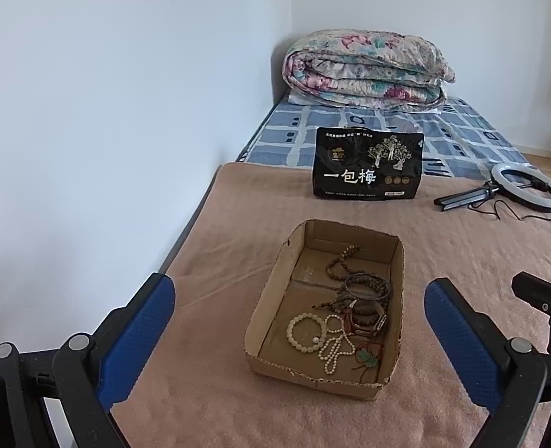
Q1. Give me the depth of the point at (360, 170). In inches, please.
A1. Roughly 24.4 inches.

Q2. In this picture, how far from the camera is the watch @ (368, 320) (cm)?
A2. Roughly 40.9 centimeters from the viewpoint.

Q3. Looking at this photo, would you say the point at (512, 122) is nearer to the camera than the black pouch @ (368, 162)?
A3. No.

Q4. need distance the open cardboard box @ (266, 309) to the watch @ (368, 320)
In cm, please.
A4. roughly 14.4 centimeters

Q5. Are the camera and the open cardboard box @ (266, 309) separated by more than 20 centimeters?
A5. Yes.

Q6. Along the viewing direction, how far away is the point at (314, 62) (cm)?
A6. Approximately 111.3 centimeters.

